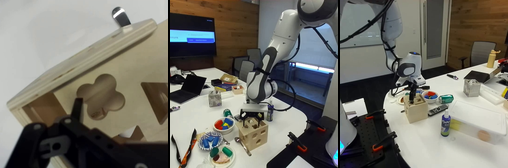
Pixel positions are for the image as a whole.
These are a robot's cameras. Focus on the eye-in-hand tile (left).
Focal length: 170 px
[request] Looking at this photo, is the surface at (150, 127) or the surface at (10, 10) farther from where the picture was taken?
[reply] I'd go with the surface at (10, 10).
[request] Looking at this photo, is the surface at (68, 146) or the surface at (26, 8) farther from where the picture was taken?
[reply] I'd go with the surface at (26, 8).
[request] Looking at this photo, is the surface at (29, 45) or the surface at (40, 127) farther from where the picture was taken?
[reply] I'd go with the surface at (29, 45).
